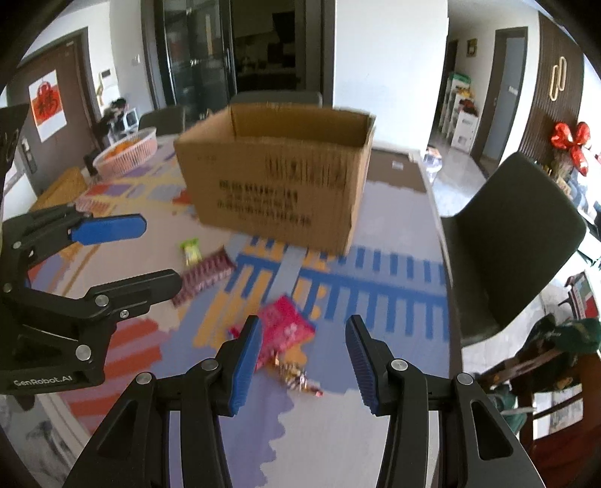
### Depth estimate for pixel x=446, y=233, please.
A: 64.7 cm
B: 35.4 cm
A

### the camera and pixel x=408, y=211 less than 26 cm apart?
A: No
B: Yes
A

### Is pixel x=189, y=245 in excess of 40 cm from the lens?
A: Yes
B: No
B

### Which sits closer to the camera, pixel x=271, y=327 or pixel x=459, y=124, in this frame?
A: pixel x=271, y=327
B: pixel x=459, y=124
A

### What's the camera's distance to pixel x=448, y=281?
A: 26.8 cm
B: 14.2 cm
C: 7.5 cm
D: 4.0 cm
A

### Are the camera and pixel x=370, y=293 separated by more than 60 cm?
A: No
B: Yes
A

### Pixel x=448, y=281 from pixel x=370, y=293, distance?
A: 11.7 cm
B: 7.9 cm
A

